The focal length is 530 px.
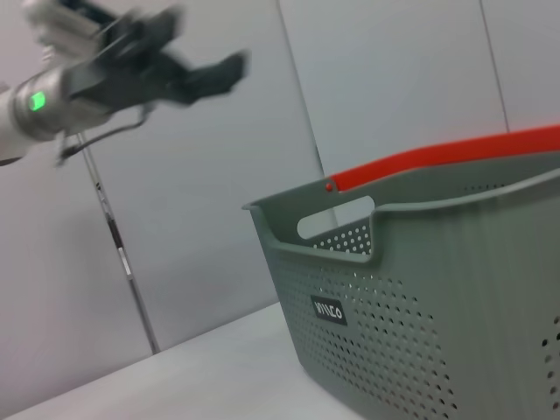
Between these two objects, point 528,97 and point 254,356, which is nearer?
point 528,97

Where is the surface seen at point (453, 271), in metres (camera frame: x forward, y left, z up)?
(0.305, -0.096, -0.034)

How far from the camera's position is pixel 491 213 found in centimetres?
28.4

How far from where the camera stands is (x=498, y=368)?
31.3 centimetres

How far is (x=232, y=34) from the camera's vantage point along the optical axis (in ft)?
2.795

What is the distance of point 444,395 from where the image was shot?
0.351 meters

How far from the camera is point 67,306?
2.570 feet

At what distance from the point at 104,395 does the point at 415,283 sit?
0.533m

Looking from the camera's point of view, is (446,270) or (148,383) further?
(148,383)

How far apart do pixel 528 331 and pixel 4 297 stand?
0.696 meters

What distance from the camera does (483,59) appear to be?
577mm

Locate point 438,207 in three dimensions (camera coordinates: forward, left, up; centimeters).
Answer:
(29.2, -8.4, 0.2)

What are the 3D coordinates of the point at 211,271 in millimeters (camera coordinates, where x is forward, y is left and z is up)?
(861, 121, -97)

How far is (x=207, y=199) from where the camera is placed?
0.853m

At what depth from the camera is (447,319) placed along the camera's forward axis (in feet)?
1.061

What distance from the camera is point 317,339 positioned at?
50.8cm

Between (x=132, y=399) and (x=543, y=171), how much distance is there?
544mm

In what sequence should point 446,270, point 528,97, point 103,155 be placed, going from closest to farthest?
point 446,270
point 528,97
point 103,155

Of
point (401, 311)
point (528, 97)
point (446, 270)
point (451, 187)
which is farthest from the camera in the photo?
point (451, 187)

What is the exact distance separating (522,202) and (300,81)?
2.148ft

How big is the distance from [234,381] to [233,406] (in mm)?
62

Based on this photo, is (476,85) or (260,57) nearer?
(476,85)

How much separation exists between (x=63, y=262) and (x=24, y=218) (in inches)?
3.19
